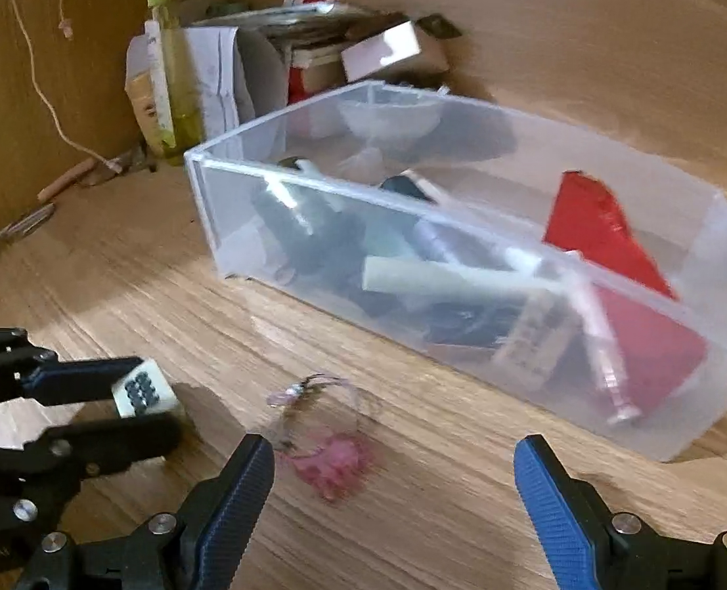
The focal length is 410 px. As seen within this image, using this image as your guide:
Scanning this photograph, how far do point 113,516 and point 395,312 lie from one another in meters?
0.147

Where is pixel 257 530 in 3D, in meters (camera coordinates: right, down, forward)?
(-0.039, 0.081, 0.122)

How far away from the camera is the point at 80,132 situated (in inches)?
14.90

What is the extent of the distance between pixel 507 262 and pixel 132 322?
0.197 meters

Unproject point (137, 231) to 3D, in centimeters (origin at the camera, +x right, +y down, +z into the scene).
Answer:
(-17.7, -5.3, 28.3)

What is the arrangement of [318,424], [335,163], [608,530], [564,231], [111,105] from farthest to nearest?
[111,105] → [335,163] → [564,231] → [318,424] → [608,530]

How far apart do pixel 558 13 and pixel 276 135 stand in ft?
0.875

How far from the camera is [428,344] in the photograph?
17.3 centimetres

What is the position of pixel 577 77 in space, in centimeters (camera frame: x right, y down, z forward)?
(18.2, -20.0, 28.6)

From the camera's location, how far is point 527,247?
11.5 cm

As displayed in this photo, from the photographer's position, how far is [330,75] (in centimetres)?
33.9

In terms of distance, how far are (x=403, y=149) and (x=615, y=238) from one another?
0.591 feet

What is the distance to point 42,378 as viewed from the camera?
0.123 m

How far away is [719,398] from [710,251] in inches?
4.79

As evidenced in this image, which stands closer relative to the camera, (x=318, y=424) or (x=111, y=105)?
(x=318, y=424)

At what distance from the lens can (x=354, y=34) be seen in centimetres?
29.5

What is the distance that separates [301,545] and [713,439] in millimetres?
191

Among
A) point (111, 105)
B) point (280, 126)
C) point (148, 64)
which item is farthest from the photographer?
point (111, 105)

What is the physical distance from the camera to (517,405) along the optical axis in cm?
15.7

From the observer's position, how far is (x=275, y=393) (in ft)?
0.547

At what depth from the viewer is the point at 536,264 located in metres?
0.116

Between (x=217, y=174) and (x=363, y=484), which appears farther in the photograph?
(x=217, y=174)

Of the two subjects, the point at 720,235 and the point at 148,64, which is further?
the point at 148,64
